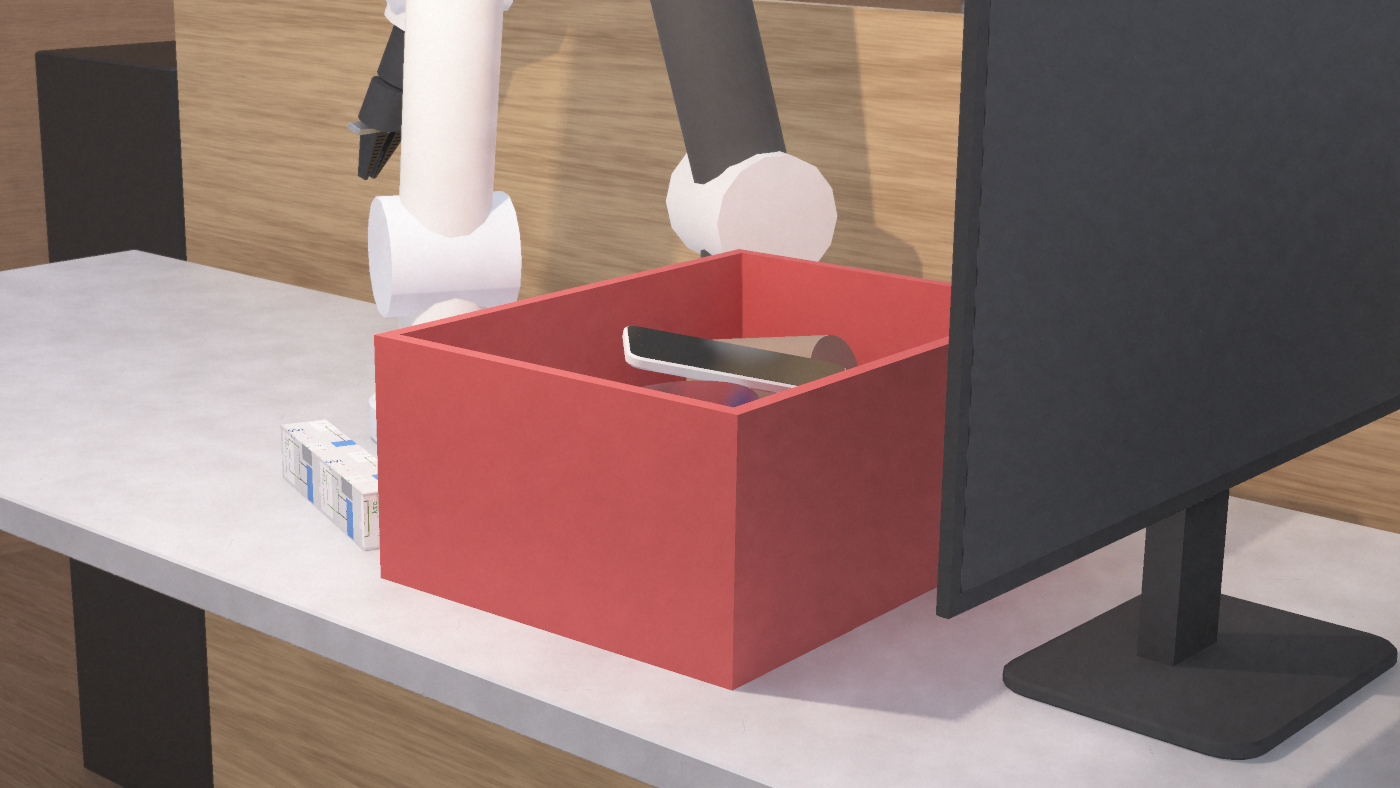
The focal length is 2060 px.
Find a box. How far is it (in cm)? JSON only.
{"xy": [334, 477], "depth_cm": 149.5}
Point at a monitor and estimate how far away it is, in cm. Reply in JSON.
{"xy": [1166, 332], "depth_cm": 113.5}
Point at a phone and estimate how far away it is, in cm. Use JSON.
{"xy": [720, 361], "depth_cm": 139.8}
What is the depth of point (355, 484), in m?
1.458
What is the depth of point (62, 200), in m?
2.926
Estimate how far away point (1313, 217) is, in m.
1.252
